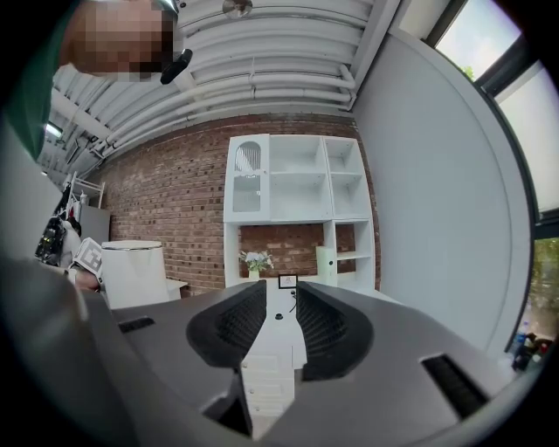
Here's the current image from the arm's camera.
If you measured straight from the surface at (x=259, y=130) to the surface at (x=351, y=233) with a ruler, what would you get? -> 1432 mm
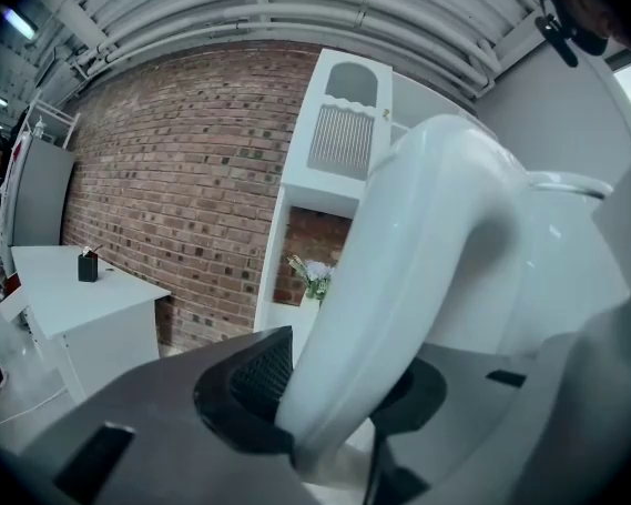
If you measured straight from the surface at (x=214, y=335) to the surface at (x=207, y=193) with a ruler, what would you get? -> 744 mm
